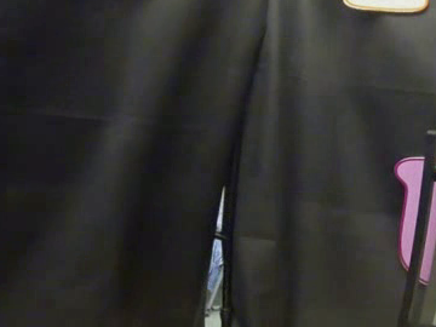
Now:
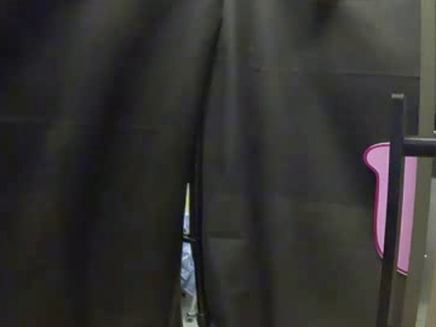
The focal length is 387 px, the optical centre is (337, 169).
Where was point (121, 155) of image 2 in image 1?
[164, 153]
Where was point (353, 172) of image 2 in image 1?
[382, 183]
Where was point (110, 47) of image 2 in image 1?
[161, 50]
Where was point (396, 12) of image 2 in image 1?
[434, 31]
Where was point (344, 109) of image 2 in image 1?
[378, 122]
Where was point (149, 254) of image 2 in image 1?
[182, 253]
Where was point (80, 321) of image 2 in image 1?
[110, 308]
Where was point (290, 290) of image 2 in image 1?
[312, 292]
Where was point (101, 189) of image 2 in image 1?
[143, 184]
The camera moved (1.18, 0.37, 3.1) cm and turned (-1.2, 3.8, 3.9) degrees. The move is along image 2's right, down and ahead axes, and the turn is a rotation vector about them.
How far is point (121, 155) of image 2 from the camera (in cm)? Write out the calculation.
In image 1: (164, 153)
Lens distortion: too large to triangulate
Estimated depth ≈ 49.8 cm
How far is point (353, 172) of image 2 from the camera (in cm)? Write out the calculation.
In image 1: (382, 183)
Lens distortion: small
With the camera's turn undone = (382, 183) rotated by (1.2, -3.8, -3.9) degrees = (357, 173)
Shift in x = 357 - 353 = 4 px, too small to triangulate
Estimated depth ≈ 75.1 cm
